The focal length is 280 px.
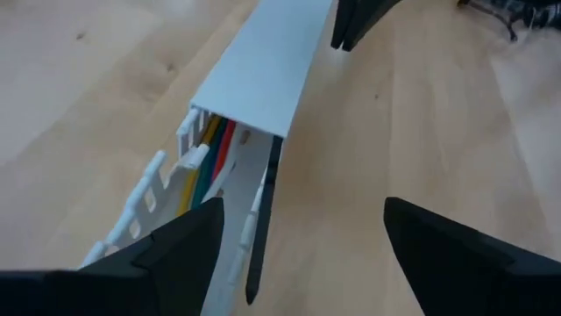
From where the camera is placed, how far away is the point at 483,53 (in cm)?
35.4

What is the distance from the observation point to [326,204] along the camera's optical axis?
17.8 cm

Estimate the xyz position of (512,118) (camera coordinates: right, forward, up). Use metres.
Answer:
(0.234, 0.286, 0.044)

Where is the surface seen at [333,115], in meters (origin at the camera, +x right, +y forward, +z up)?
(0.040, 0.225, 0.036)

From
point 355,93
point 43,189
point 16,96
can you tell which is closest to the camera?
point 43,189

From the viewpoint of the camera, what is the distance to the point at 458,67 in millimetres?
318

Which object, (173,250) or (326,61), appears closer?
(173,250)

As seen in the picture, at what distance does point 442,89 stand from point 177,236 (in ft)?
0.976

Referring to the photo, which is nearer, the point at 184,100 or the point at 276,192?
the point at 276,192

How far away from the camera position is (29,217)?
13.4cm

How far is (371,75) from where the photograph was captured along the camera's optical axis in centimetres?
26.9

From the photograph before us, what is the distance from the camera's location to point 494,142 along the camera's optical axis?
25.7cm

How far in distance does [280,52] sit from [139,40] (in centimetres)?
12.7

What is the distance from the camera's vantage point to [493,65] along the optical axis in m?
0.342

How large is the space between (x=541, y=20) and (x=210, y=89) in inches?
21.60

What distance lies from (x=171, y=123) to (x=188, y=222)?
120 millimetres

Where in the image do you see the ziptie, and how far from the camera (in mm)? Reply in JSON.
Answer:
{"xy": [262, 219], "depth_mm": 114}

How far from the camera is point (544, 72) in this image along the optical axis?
365 mm
